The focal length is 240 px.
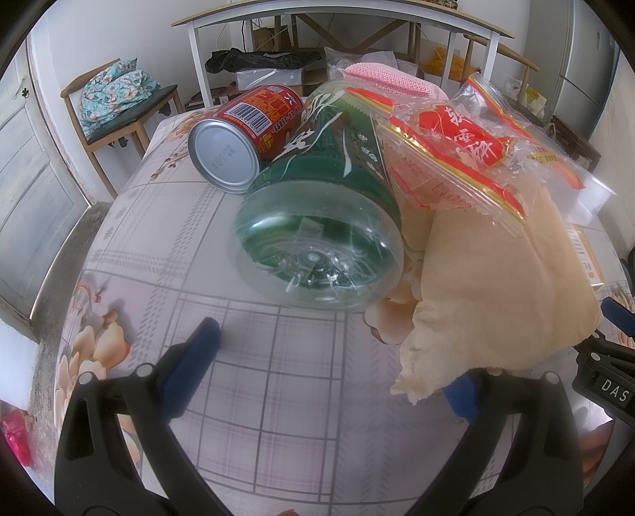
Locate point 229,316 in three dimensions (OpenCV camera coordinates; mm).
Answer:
(-48, 34, 122)

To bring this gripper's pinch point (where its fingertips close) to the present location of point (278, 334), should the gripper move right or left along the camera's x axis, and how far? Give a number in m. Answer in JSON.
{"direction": "left", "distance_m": 0.020}

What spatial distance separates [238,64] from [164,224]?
1.037 meters

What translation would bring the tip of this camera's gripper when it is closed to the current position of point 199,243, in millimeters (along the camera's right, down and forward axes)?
(-81, -41, 21)

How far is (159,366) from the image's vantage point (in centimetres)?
6.5

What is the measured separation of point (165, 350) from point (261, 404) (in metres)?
0.062

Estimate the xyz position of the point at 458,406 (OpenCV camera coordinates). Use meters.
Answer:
(0.050, 0.055, 0.064)

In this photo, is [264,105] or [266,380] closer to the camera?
[266,380]

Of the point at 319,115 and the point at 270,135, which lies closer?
the point at 319,115

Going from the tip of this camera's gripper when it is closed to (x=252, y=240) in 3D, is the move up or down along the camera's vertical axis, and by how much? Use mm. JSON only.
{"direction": "up", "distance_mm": 39}

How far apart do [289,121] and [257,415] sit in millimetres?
189

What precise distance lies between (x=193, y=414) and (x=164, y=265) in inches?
3.87

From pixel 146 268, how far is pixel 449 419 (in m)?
0.205

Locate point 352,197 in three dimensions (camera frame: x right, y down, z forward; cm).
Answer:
(1.1, -1.8, 7.8)

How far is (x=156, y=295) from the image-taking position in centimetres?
12.7

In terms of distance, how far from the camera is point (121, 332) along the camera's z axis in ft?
0.360

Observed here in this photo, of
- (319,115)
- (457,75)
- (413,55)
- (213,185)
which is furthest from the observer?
(413,55)

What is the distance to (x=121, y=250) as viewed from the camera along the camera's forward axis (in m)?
0.148

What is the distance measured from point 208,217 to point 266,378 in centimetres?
12.0

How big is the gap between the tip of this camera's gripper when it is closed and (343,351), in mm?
26

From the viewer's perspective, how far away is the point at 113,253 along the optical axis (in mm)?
146

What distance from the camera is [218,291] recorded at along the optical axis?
131mm

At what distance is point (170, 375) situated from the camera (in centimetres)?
6.3

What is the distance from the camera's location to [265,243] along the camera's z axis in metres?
0.082

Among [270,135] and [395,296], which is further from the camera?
[270,135]

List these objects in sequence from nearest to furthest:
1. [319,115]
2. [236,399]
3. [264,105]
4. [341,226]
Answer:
[341,226]
[236,399]
[319,115]
[264,105]

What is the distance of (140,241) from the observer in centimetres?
15.3
